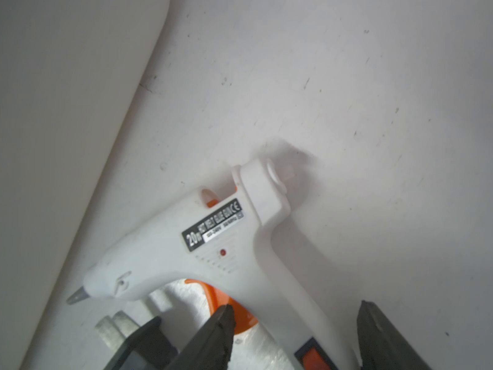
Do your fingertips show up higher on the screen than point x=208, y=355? Yes.
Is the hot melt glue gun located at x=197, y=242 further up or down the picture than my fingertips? In the picture, the hot melt glue gun located at x=197, y=242 appears further up.
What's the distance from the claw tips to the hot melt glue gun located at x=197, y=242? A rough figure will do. It's 5 cm.
